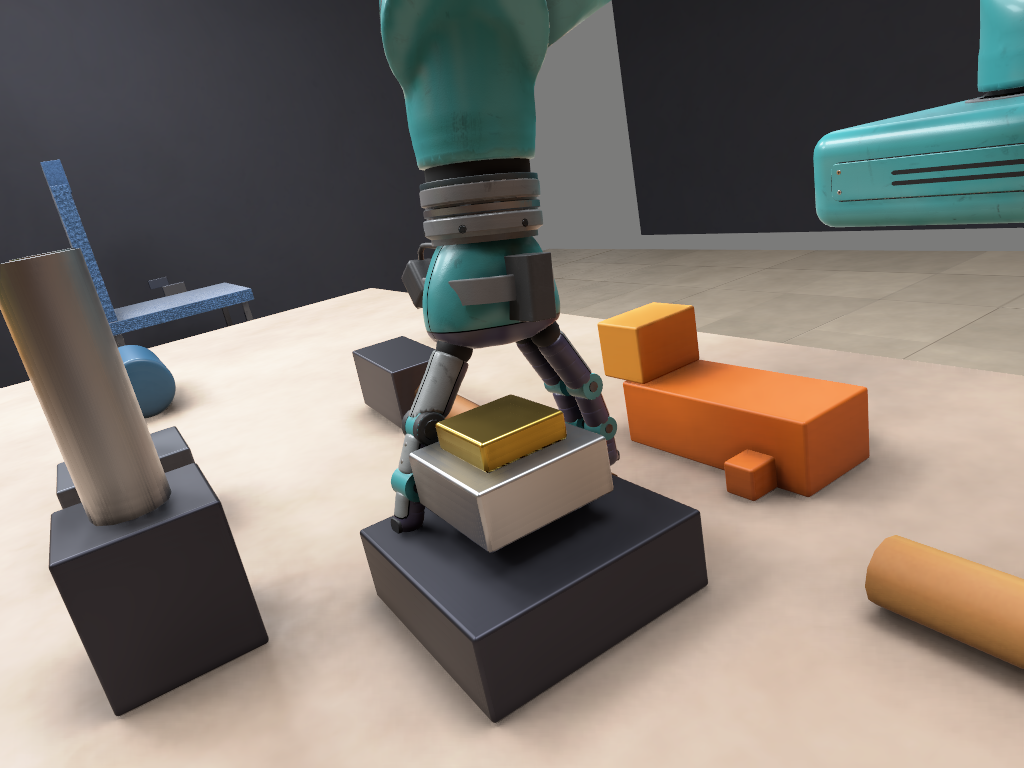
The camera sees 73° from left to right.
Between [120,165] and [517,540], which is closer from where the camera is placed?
[517,540]

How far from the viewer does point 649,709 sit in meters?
0.26

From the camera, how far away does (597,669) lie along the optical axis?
28.4cm

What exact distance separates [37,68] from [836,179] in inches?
185.03

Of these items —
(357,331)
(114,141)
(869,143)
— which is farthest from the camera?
(114,141)

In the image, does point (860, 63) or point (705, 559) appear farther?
point (860, 63)

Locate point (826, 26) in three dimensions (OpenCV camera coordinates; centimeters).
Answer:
(208.7, -237.3, 460.7)

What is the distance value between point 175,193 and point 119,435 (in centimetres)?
464.6

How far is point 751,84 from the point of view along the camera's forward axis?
5.20 meters

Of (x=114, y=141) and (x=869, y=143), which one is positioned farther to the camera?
(x=114, y=141)

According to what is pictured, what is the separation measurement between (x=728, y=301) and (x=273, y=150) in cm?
310.0

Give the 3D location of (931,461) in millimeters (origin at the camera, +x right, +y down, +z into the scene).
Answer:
(235, 43, 389)

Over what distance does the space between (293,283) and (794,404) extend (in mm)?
4805

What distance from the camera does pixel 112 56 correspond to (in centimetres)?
406.2

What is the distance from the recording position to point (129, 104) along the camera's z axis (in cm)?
414.6

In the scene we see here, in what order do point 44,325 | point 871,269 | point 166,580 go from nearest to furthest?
point 44,325 → point 166,580 → point 871,269

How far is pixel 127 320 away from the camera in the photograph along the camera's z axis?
3317 mm

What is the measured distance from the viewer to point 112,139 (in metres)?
4.13

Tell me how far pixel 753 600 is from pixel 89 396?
0.30 metres

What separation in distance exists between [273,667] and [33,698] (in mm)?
122

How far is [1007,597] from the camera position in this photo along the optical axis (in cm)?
24.1

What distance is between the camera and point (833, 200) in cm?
58.1

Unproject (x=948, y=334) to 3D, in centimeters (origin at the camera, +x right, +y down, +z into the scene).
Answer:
(164.5, -18.7, 261.6)
